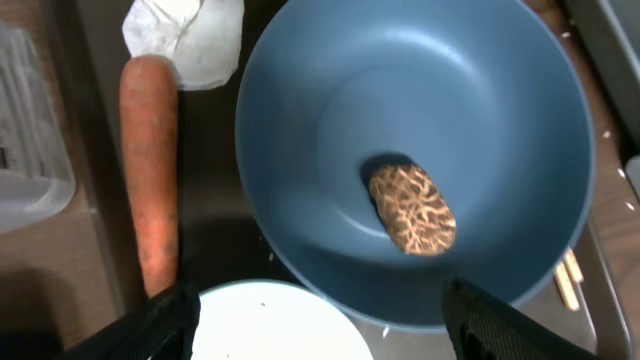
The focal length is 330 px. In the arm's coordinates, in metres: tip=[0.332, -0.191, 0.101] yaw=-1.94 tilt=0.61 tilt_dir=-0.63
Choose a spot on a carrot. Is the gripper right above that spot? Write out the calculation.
Carrot: at (147, 83)
Going straight down, the gripper lands at: (297, 268)
Offset right in the picture: about -0.080 m
Offset up in the picture: about 0.093 m
Picture right, in the arm's axes = (cos(yaw), sin(yaw)) = (cos(-1.94), sin(-1.94)) = (-0.361, -0.933)
Picture up, in the arm's axes = (-sin(yaw), cos(yaw)) = (0.933, -0.361)
Move = offset right * picture right + offset up * picture up = -0.080 * (-0.361, -0.933) + 0.093 * (0.933, -0.361) = (0.116, 0.041) m
Target = tip + move = (0.332, -0.191) + (0.116, 0.041) = (0.448, -0.150) m
Length of the move = sqrt(0.116^2 + 0.041^2) = 0.123 m
Lined up (within 0.02 m)? 0.123 >= 0.02, so no
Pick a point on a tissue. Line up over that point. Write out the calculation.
Tissue: at (187, 30)
Going straight down, the gripper lands at: (297, 268)
Offset right in the picture: about -0.065 m
Offset up in the picture: about 0.134 m
Picture right, in the arm's axes = (cos(yaw), sin(yaw)) = (cos(-1.94), sin(-1.94)) = (-0.361, -0.933)
Picture up, in the arm's axes = (-sin(yaw), cos(yaw)) = (0.933, -0.361)
Move = offset right * picture right + offset up * picture up = -0.065 * (-0.361, -0.933) + 0.134 * (0.933, -0.361) = (0.148, 0.012) m
Target = tip + move = (0.332, -0.191) + (0.148, 0.012) = (0.480, -0.179) m
Length of the move = sqrt(0.148^2 + 0.012^2) = 0.148 m
Lined up already (within 0.02 m)? 0.148 >= 0.02, so no
